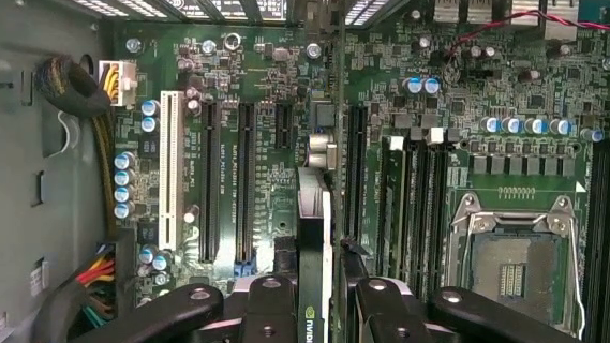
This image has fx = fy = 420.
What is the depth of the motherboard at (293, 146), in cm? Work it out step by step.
True size ≈ 27.6 cm
Edge pixels: (116, 132), (595, 170)
Size in pixels = √((595 - 116)² + (170 - 132)²) = 481 px
Distance from the camera = focal length × true size / size in pixels = 420 × 27.6 / 481 = 24.1 cm
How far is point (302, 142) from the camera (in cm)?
23.8
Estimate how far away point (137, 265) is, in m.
0.23
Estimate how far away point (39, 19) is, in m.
0.17
